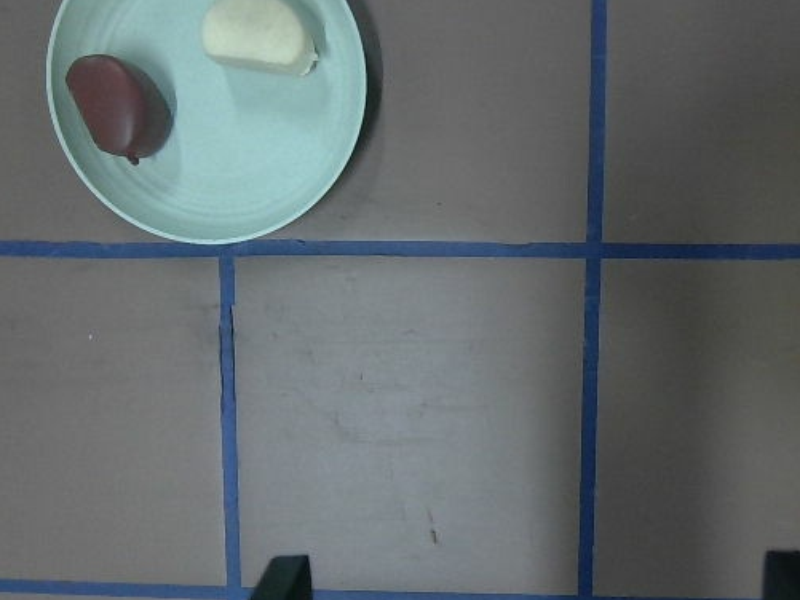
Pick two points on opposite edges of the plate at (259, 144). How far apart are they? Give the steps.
True size ≈ 19.7 cm
Edges: (47, 82), (364, 82)
Size in pixels = 364 − 47 = 317 px
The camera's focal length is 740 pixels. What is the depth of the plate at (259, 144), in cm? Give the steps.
Depth = focal length × true size / size in pixels = 740 × 19.7 / 317 = 46.0 cm
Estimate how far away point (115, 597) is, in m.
0.515
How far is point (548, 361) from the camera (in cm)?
48.7
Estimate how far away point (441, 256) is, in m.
0.483
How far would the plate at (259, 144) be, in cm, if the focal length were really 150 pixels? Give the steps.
Depth = focal length × true size / size in pixels = 150 × 19.7 / 317 = 9.3 cm
